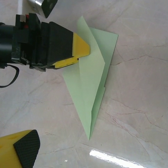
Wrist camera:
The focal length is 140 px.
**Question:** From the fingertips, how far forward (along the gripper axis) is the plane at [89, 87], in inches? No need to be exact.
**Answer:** It's 6 inches.

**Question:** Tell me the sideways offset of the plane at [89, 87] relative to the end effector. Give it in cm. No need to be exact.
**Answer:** 3 centimeters to the left to line up with the plane at [89, 87].

